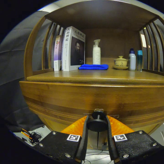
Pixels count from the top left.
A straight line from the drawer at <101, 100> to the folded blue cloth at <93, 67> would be 251 millimeters long.
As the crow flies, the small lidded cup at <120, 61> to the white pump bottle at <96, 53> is 137 millimeters.
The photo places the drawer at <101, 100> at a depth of 134 millimeters.
